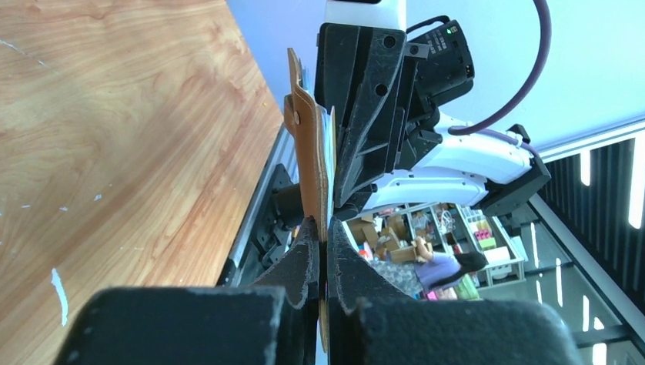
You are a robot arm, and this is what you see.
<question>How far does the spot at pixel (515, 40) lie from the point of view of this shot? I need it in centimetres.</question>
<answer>63.7 cm</answer>
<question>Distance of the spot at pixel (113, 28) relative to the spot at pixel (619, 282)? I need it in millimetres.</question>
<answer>4958 mm</answer>
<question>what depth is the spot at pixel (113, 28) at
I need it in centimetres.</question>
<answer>30.8 cm</answer>
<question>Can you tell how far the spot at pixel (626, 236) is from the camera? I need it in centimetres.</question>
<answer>327.8 cm</answer>
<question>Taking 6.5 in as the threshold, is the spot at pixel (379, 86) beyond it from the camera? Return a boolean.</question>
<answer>true</answer>
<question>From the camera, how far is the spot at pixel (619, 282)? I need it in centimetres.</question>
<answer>359.2 cm</answer>
